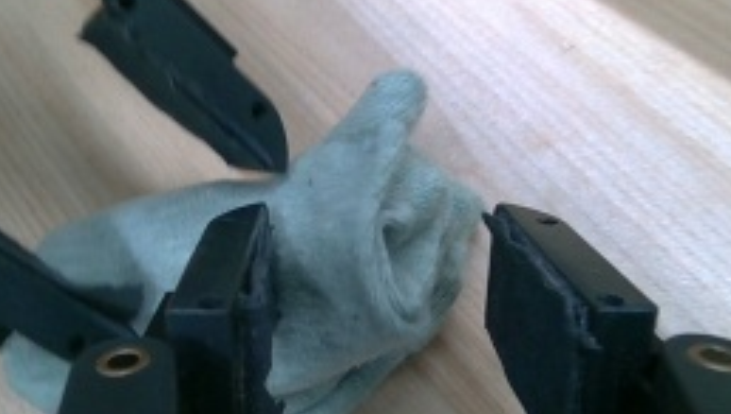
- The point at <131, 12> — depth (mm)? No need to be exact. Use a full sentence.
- The point at <131, 12> appears at a camera distance of 96 millimeters.
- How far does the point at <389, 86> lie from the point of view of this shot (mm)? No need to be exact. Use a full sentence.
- From the lens, the point at <389, 86> is about 95 millimeters away.
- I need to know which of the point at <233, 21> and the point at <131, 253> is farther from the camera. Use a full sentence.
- Of the point at <233, 21> and the point at <131, 253>, the one with the larger depth is the point at <233, 21>.
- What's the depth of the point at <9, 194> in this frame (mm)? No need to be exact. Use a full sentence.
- The camera sees the point at <9, 194> at a depth of 155 millimeters.
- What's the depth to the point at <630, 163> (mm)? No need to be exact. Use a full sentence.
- The point at <630, 163> appears at a camera distance of 136 millimeters.
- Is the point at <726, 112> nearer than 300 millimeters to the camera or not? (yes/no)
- Yes.
